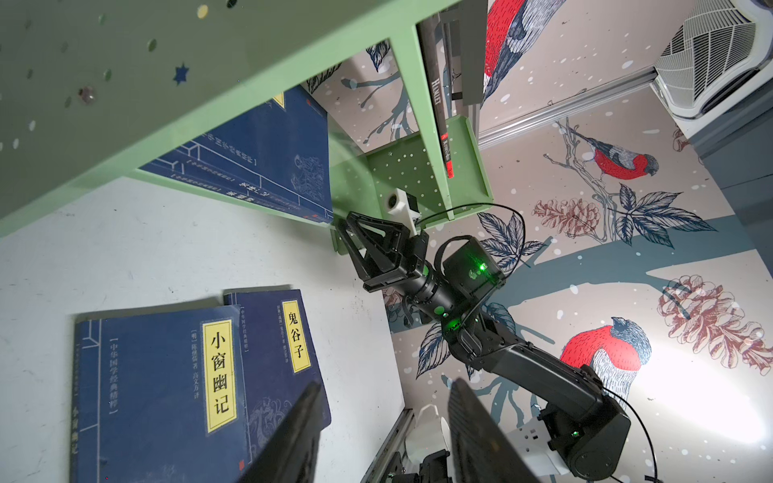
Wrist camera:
To line up with the navy book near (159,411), should the gripper sidestep left or right?
left

Would moving the yellow label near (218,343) left or right bring it to the horizontal centre of the image?
right

In the camera frame, which vertical direction should the end effector take to move toward the navy book: up or down?
down

would the gripper's fingertips end up short of the yellow label after going 60 mm forward? Write 1 for yes and 0 for no.
1

